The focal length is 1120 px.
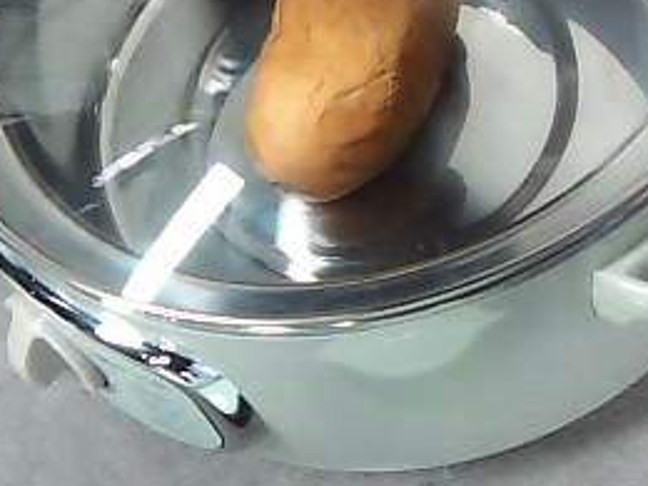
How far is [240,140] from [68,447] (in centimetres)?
12.8

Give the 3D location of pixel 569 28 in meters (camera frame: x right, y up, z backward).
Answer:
(0.080, 0.071, -0.388)

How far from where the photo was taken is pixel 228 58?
16.30 inches

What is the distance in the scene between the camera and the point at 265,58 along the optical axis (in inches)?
13.38

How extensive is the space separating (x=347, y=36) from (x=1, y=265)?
119 millimetres

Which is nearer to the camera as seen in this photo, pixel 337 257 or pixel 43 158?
pixel 43 158

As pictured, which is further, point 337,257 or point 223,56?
point 223,56

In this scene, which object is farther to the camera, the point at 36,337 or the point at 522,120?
the point at 522,120

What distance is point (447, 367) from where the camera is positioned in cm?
28.2

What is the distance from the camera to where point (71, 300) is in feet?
0.950

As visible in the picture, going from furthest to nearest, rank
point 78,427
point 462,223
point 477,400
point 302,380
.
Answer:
1. point 78,427
2. point 462,223
3. point 477,400
4. point 302,380

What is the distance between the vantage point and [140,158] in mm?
401

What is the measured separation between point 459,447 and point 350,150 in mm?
92

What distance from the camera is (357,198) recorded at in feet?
1.248

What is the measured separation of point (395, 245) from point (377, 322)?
0.386ft

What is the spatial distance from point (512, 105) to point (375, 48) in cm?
7.4

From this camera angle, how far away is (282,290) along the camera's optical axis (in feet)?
0.878

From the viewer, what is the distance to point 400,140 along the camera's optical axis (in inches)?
13.80

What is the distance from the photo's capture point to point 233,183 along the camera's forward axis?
38.0 centimetres

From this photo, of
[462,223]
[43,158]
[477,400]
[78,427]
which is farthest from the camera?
[78,427]

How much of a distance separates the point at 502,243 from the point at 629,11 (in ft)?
0.467

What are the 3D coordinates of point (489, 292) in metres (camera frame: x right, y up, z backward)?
(0.036, -0.011, -0.255)

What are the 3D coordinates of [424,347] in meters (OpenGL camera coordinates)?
(0.024, -0.025, -0.270)
